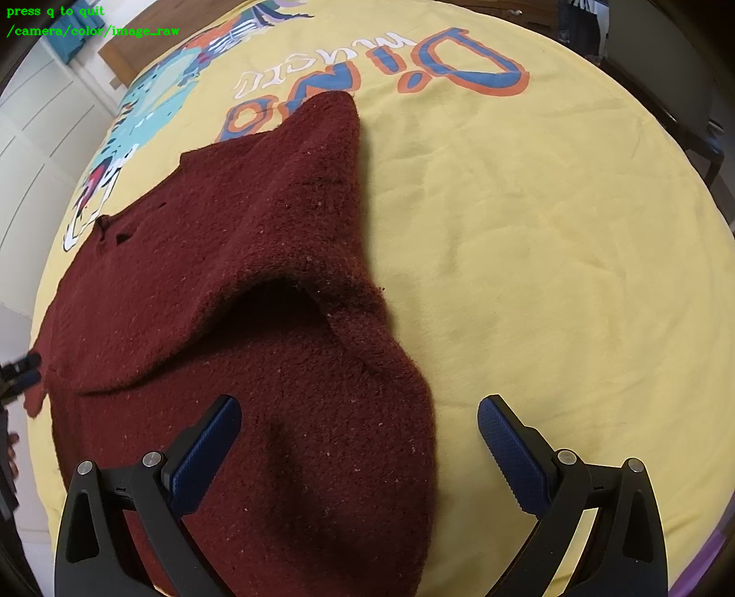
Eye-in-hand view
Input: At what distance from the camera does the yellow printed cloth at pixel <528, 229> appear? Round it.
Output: 14 centimetres.
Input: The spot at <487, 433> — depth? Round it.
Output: 10 centimetres.
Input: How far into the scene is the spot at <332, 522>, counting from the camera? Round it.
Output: 11 centimetres.
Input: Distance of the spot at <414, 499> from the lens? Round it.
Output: 11 centimetres.
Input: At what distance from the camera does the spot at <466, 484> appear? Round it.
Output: 11 centimetres.
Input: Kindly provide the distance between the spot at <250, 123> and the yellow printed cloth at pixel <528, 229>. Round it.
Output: 28 centimetres.
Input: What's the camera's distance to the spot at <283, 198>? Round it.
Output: 14 centimetres.
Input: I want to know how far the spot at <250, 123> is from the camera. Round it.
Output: 23 centimetres.
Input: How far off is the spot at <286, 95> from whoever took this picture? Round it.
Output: 24 centimetres.
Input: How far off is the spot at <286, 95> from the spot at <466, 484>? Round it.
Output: 37 centimetres.
